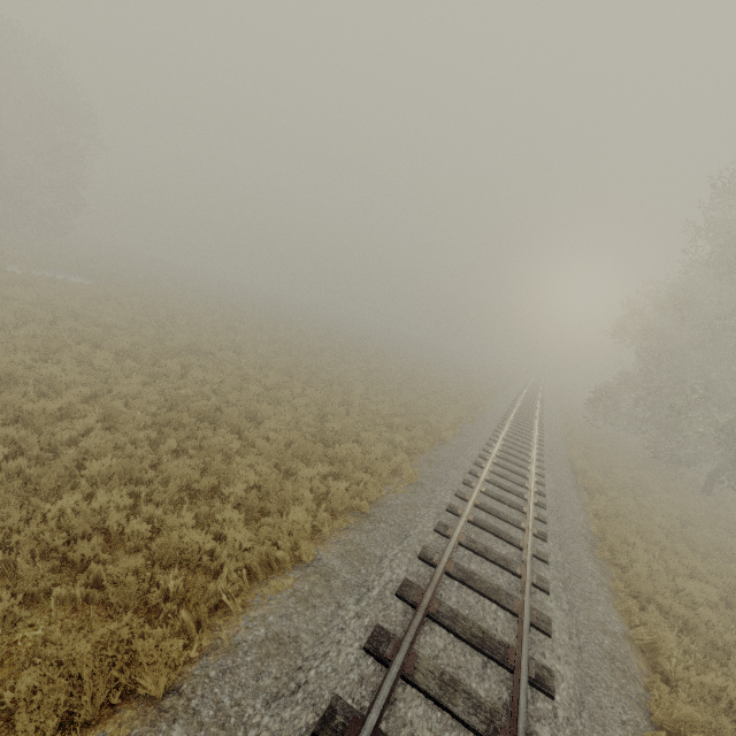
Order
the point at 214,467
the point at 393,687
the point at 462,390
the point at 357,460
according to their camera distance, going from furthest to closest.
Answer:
the point at 462,390, the point at 357,460, the point at 214,467, the point at 393,687

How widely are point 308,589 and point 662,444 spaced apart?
94.0ft

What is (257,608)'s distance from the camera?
5387mm

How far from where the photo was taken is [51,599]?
5000 millimetres

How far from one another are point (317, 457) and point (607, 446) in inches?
942

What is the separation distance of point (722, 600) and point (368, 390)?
15687 mm

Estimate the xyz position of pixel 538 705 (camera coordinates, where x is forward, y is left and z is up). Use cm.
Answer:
(496, -230, -455)

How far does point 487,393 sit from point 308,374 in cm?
1854

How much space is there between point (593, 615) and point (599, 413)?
23.9 meters

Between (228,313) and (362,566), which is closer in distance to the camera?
(362,566)

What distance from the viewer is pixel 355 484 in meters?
9.70

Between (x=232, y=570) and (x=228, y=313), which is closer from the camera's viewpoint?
(x=232, y=570)

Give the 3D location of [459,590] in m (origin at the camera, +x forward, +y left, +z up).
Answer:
(6.65, -1.65, -4.02)

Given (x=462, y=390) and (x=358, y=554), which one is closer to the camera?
(x=358, y=554)

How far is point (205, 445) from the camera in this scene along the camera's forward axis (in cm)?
935

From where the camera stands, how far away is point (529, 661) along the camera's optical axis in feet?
18.1

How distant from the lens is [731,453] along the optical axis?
62.5 ft

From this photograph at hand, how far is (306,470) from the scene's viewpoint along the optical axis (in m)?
9.47

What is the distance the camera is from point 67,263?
29625 mm

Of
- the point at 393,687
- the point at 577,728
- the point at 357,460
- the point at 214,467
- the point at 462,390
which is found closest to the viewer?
the point at 393,687

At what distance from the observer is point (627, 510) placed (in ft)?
47.6
